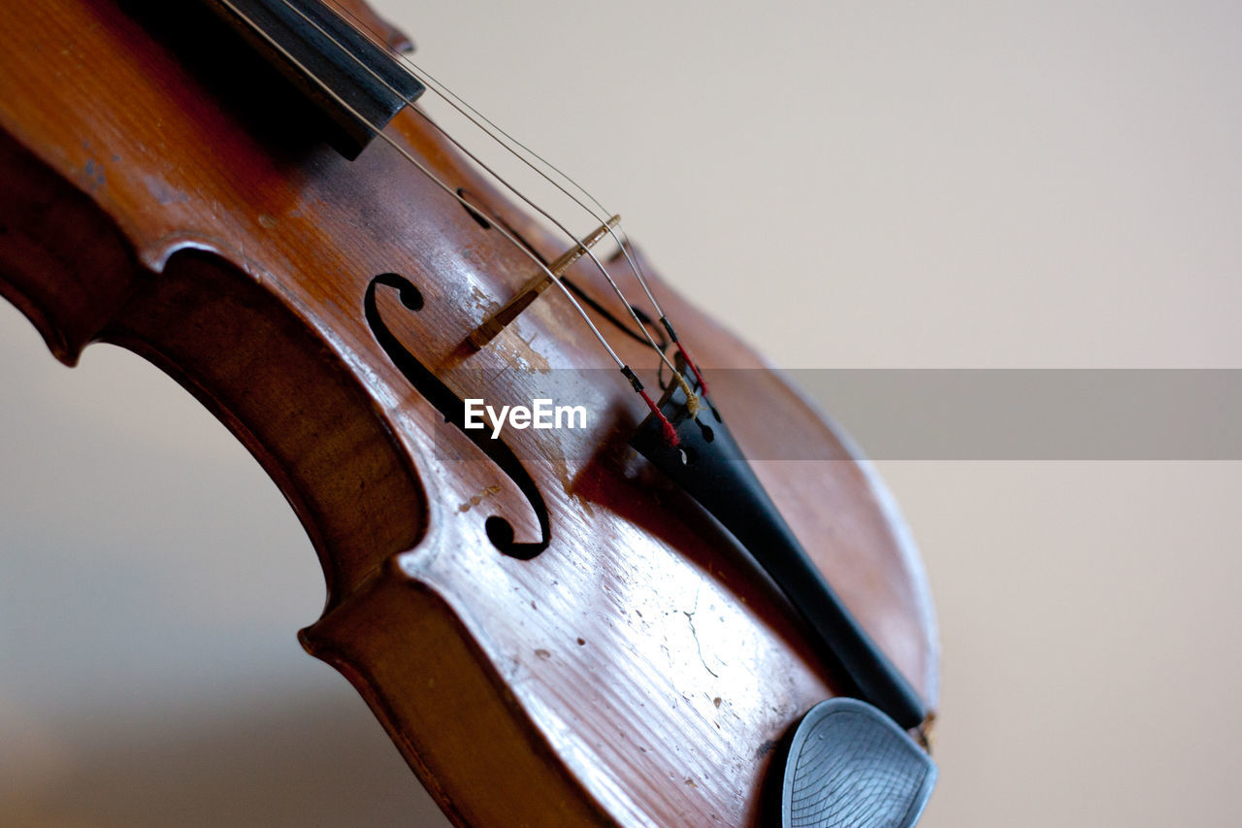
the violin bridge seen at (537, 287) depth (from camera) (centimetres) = 27
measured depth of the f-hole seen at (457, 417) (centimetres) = 26
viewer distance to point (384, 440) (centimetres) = 24
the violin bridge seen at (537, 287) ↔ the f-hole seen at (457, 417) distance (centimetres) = 3
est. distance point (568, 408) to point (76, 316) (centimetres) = 9
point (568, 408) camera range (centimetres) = 28
